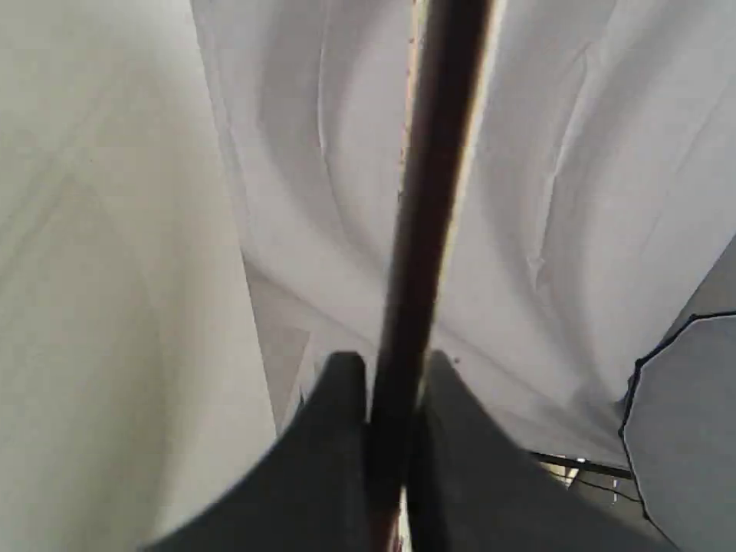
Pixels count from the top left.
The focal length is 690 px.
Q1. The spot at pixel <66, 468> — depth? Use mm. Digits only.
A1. 364

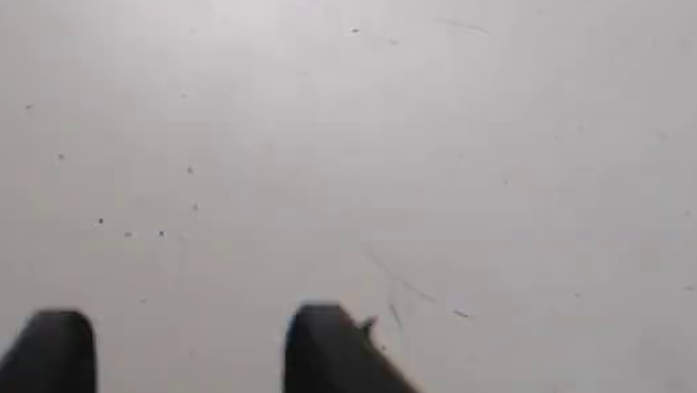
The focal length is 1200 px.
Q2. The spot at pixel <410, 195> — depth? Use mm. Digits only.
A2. 339

